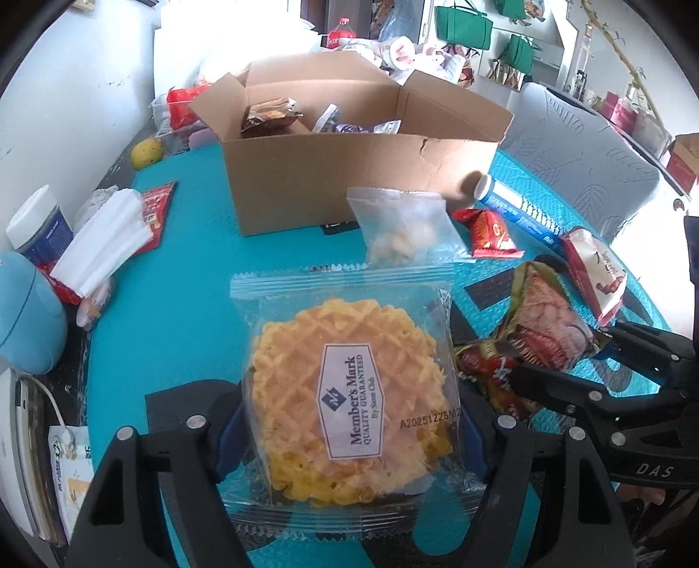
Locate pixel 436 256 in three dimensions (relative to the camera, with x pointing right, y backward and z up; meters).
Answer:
(0.067, -0.196, 0.030)

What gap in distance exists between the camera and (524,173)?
0.361 m

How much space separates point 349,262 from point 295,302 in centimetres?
9.7

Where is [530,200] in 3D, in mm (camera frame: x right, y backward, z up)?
(264, -306, 138)

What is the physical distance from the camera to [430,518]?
0.327ft

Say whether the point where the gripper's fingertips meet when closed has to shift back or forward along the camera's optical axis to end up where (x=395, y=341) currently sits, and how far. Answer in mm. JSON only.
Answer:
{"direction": "back", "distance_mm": 29}

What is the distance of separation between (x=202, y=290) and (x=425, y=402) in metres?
0.166

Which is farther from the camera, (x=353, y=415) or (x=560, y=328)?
(x=560, y=328)

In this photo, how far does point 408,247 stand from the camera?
0.193m

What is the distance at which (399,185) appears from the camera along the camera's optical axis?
0.670 feet

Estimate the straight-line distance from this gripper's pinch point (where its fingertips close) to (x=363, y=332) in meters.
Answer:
0.035

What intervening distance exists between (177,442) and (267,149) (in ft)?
0.552

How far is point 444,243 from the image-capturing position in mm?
199

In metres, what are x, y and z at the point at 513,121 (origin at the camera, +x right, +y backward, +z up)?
(0.438, -0.497, 0.461)

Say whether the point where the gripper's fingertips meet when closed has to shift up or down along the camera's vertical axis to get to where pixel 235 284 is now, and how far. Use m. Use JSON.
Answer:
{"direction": "up", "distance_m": 0.040}

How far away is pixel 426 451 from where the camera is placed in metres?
0.079

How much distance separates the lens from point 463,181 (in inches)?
8.55

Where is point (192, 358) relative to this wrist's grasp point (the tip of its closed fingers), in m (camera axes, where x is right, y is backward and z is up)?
(-0.098, -0.015, -0.005)

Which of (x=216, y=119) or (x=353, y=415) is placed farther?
(x=216, y=119)

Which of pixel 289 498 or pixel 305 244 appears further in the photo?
pixel 305 244

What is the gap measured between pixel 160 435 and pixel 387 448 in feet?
0.248

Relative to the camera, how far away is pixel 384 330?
0.105m

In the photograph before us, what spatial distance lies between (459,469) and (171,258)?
0.243 m

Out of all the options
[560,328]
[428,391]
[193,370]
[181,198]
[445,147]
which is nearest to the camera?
[428,391]

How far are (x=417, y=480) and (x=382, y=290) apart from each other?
8.0cm

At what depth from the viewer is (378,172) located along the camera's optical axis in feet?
0.620

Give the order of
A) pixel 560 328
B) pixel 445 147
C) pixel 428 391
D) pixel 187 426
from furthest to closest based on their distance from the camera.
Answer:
pixel 445 147, pixel 560 328, pixel 428 391, pixel 187 426
